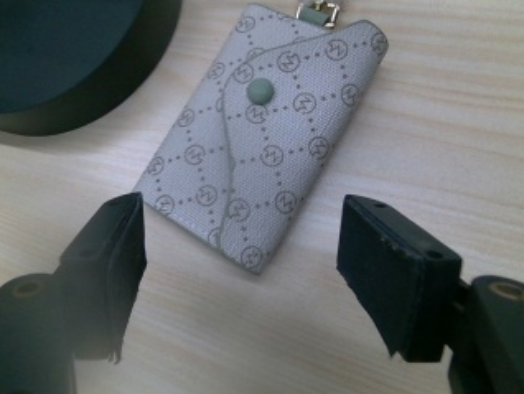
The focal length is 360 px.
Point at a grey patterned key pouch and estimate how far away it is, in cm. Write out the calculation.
Pixel: (265, 134)
Endpoints: (195, 235), (320, 26)
Apparent size = √((320 − 195)² + (235 − 26)²) = 244 px
Real size ≈ 9.9 cm
Distance = focal length × real size / apparent size = 360 × 9.9 / 244 = 14.6 cm
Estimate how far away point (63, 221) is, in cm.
17.9
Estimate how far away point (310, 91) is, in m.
0.136
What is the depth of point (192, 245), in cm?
16.0
